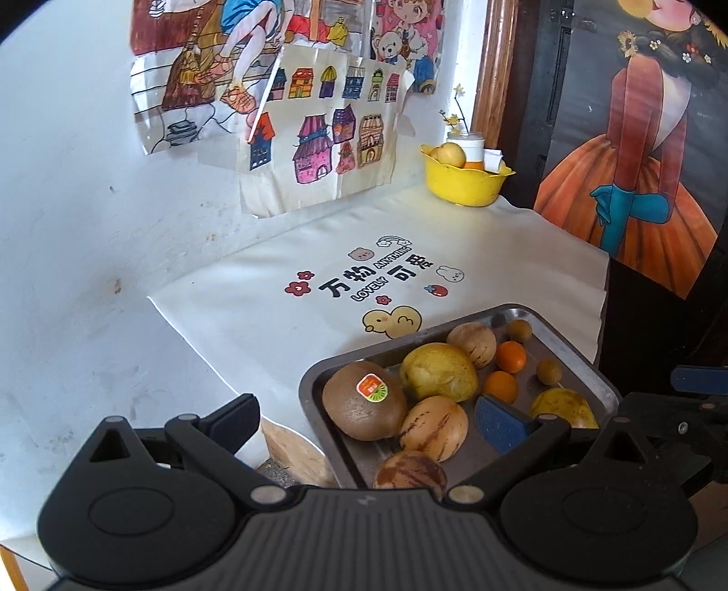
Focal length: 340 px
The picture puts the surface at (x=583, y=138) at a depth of 28.0 inches.
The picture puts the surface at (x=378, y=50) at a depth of 18.2 inches.
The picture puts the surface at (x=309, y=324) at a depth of 14.5 inches.
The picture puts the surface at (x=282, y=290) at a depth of 16.1 inches.
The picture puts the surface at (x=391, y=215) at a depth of 24.3 inches.
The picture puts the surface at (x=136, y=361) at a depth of 15.8 inches.
